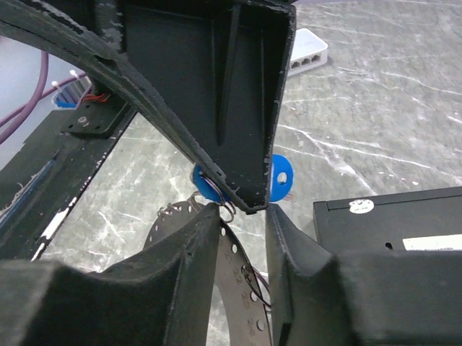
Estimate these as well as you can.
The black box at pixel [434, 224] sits 22.1 centimeters from the camera.
